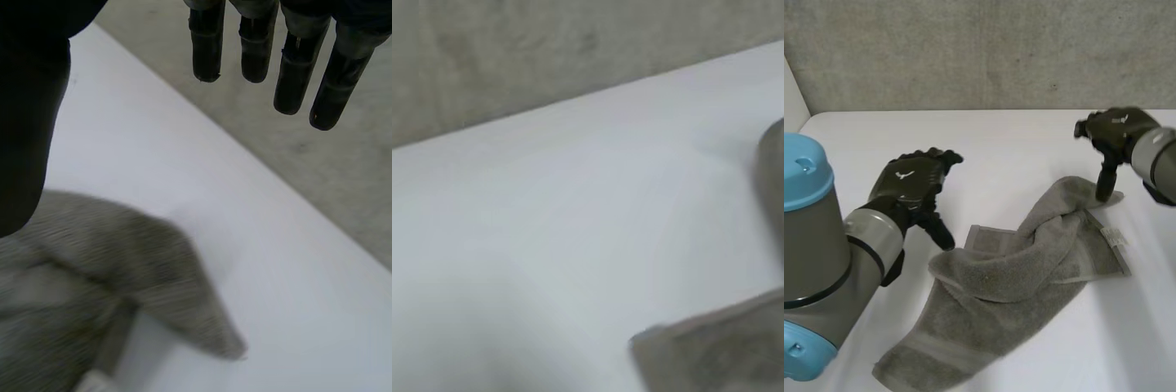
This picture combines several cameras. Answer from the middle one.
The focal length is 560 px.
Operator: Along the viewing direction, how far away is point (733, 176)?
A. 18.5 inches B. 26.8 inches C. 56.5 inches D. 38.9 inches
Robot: A.
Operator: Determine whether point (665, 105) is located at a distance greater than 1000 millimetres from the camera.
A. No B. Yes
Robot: A.
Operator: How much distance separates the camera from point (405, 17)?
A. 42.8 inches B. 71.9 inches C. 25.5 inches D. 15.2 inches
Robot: C.
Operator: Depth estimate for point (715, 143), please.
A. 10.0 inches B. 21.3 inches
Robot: B.
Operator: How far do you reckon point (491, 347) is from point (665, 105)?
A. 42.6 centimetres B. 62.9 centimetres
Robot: A.
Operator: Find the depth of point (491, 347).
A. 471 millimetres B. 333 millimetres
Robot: B.
